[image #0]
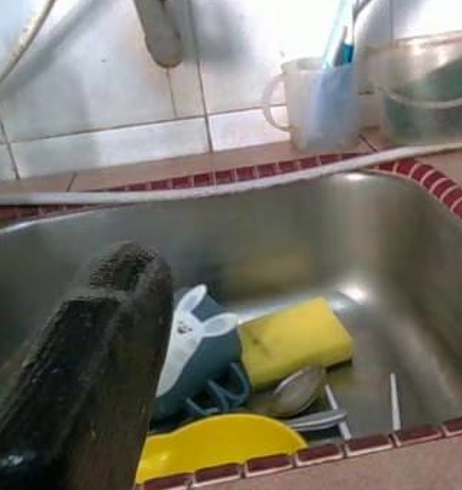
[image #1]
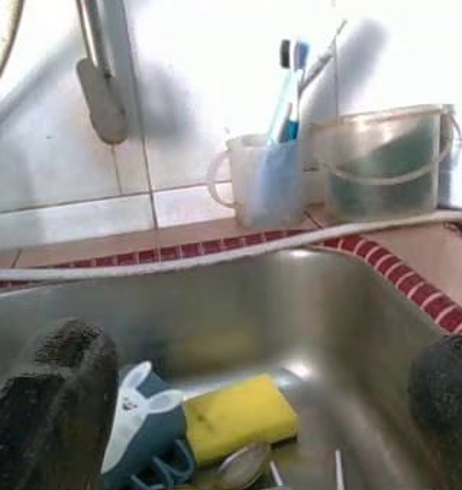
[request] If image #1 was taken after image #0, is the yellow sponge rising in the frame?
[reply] no
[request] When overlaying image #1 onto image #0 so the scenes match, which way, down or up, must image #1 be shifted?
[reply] up
